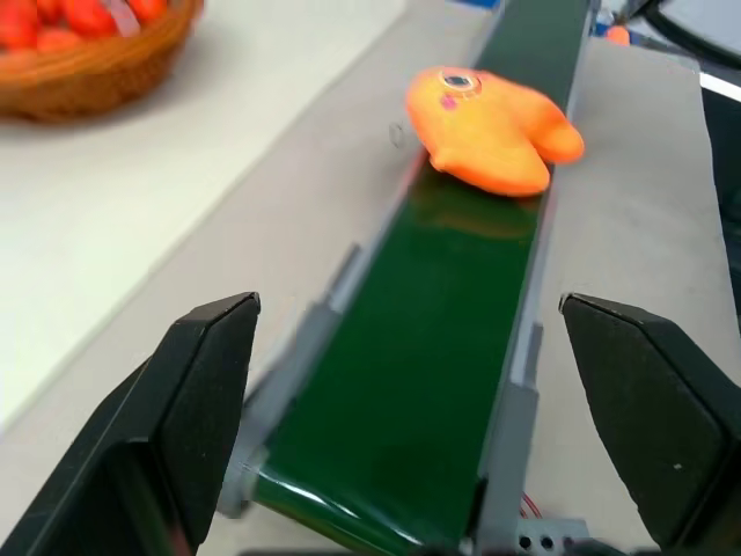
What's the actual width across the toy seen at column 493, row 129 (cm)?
10.7
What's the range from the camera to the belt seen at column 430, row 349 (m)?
0.192
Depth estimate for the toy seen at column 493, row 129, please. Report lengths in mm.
256
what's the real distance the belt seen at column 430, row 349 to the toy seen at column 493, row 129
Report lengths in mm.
138
